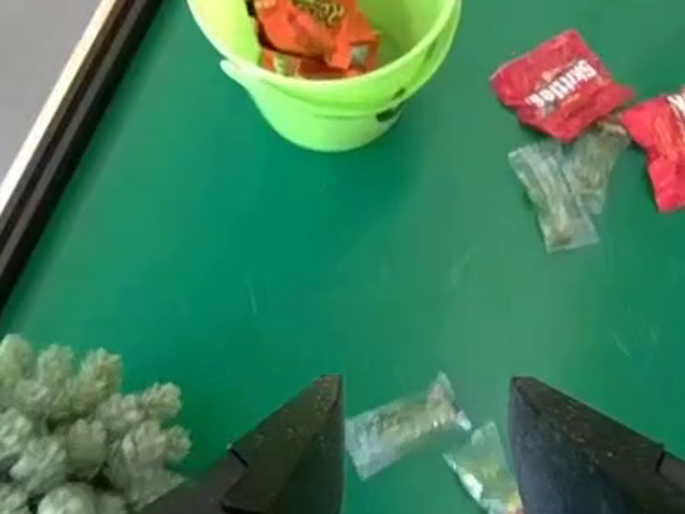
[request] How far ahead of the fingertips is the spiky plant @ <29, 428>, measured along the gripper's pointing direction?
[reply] 11.5 cm
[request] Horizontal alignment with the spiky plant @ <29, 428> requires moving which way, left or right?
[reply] left
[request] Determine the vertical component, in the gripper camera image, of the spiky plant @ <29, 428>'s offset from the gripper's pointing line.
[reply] down by 7.9 cm
